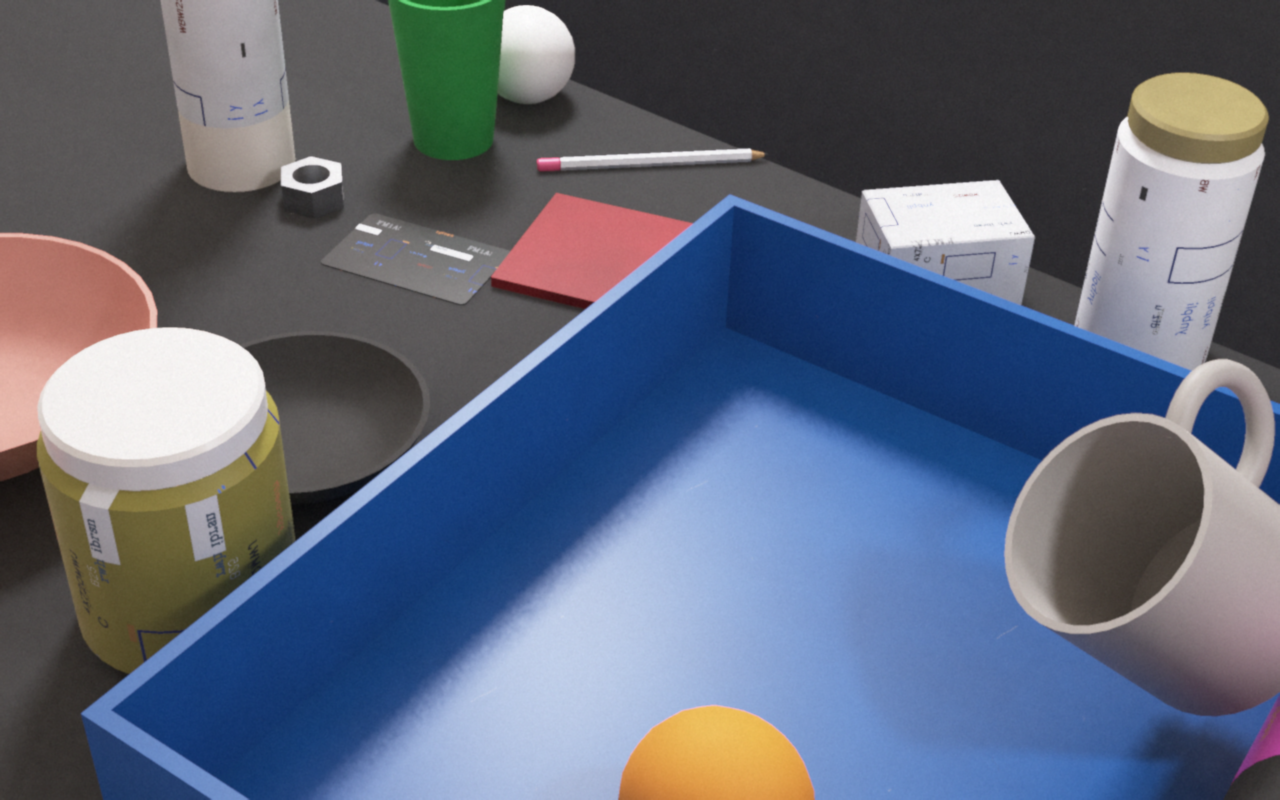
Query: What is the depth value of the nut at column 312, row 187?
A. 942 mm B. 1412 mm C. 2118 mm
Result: A
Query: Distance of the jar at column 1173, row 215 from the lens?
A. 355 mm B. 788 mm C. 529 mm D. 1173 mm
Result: B
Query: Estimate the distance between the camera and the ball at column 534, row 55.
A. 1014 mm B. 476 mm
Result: A
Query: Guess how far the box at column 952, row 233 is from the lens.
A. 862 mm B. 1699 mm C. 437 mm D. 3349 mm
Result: A
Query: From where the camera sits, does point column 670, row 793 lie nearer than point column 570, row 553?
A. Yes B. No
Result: A
